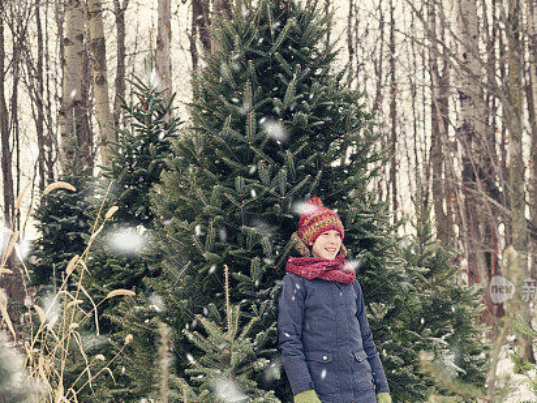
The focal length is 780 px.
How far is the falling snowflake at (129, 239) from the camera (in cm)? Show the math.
Edges: (103, 242), (148, 240)
Actual span: about 36.4 cm
Apparent span = sqrt((148 - 103)^2 + (242 - 240)^2) = 45 px
Distance from the camera = focal length * actual span / apparent span = 780 * 36.4 / 45 = 630.9 cm
